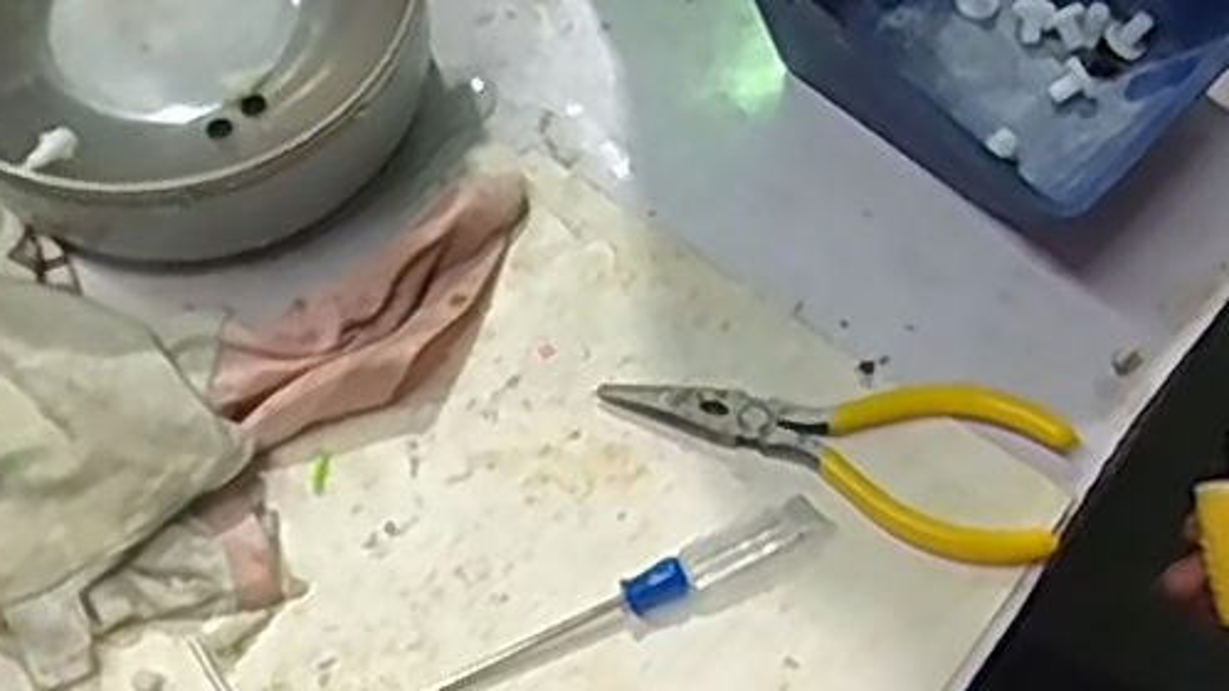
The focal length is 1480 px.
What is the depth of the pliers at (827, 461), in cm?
40.8
